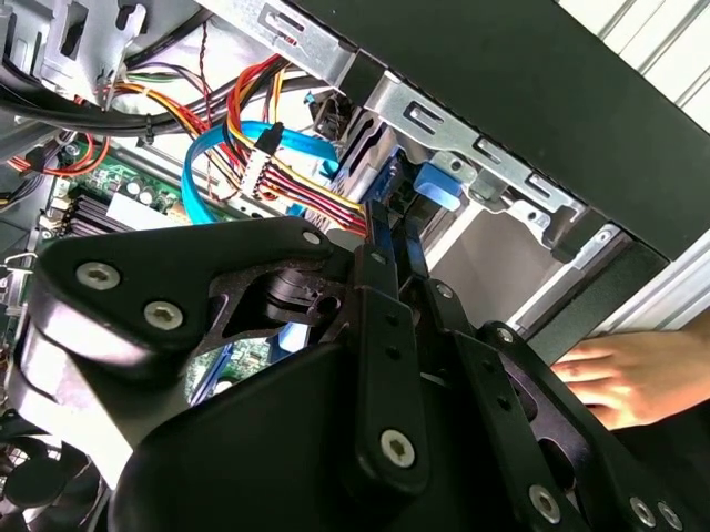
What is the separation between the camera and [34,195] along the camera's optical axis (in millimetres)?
305

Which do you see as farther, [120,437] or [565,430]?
[565,430]

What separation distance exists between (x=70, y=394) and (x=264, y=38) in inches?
3.83

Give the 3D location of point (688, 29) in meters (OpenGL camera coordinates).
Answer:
(0.211, 0.148, -0.274)

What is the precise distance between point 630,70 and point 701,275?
0.342m

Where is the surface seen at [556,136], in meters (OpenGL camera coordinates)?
(0.061, 0.038, -0.130)

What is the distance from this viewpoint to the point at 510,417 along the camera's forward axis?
8.3 cm

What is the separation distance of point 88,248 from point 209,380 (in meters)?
0.351

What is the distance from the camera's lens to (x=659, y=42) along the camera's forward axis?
0.277 meters

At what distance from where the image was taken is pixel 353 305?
9.8 centimetres

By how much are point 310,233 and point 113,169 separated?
23.9cm

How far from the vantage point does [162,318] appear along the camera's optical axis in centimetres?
7.1

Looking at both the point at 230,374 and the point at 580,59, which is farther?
the point at 230,374

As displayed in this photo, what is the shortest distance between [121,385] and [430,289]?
0.082 metres

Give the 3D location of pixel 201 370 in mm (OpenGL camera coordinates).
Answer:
(-137, -97, -395)

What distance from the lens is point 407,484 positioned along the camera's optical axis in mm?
61

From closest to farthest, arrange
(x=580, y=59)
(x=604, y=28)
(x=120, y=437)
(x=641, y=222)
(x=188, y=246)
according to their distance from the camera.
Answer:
(x=120, y=437), (x=188, y=246), (x=580, y=59), (x=641, y=222), (x=604, y=28)

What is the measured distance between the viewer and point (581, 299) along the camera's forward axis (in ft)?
0.533

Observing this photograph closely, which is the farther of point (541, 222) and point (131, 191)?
point (131, 191)

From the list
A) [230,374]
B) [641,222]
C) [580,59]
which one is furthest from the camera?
[230,374]

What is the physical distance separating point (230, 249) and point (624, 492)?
0.091 m

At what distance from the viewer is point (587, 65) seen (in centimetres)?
12.0

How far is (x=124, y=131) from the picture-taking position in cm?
22.9
